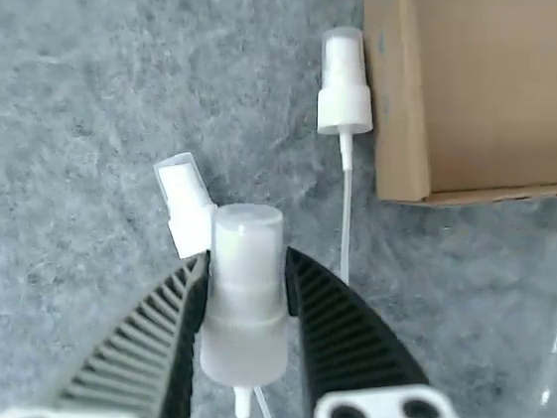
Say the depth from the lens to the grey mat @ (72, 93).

9 inches

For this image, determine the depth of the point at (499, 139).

10 inches

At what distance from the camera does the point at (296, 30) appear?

9 inches

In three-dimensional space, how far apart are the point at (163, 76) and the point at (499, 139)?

7 inches

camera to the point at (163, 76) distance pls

9 inches

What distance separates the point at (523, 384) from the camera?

9 inches

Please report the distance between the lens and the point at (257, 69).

9 inches

